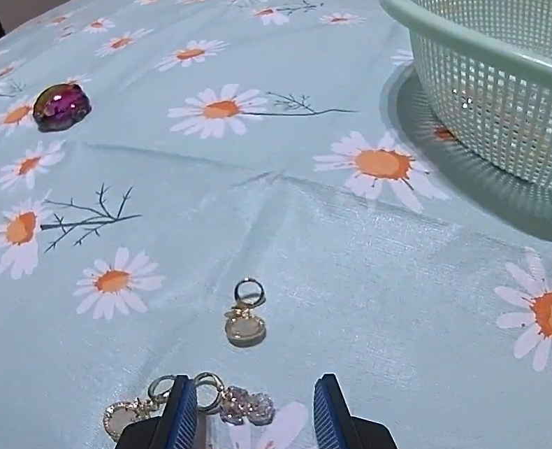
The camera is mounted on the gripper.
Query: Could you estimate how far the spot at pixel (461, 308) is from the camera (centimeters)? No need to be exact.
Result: Somewhere near 14 centimeters.
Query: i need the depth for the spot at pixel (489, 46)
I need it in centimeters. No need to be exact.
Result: The depth is 13 centimeters.
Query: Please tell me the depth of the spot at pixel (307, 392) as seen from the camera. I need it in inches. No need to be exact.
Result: Estimated at 5 inches.
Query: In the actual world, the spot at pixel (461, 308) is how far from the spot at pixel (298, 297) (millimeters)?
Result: approx 60 millimeters
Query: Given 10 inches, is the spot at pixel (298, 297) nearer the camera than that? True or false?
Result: True.
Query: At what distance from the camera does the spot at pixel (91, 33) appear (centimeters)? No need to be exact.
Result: 45 centimeters.
